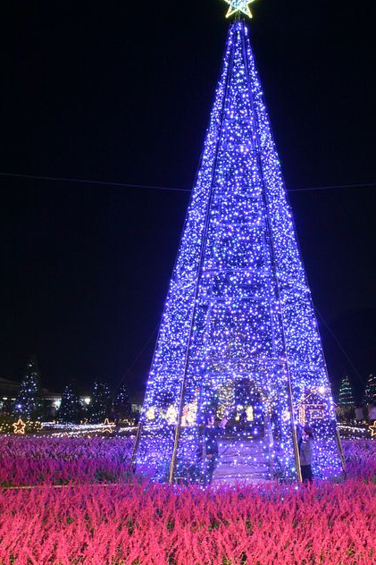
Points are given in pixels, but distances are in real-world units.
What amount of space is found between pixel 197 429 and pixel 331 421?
235 cm

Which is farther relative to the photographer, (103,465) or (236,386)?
(236,386)

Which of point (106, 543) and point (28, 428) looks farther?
point (28, 428)

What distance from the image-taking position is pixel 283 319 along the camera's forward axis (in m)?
10.7

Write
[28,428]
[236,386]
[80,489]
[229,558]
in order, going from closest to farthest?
[229,558] < [80,489] < [236,386] < [28,428]

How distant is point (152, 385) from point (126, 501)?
150 inches

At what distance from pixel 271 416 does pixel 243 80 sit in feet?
21.3

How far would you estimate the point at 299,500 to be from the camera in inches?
312

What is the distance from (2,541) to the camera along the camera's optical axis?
5.90 meters

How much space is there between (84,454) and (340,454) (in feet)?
19.4

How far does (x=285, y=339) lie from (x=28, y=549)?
19.2 ft

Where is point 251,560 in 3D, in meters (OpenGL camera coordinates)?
(0.49, -2.18, -5.09)

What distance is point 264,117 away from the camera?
456 inches

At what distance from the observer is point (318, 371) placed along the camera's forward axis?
1112cm

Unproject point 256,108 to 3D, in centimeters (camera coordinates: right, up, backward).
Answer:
(118, 293, -1158)

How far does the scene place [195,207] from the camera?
37.7ft

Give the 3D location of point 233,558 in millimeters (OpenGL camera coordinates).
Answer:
(361, -2206, -5207)

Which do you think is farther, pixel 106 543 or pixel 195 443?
pixel 195 443

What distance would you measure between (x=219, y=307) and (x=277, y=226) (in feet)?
5.41

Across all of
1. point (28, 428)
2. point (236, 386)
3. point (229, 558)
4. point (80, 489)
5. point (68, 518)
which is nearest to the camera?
point (229, 558)

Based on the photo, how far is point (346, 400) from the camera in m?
63.5

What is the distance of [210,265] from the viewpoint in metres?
11.0

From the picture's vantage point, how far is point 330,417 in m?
11.4
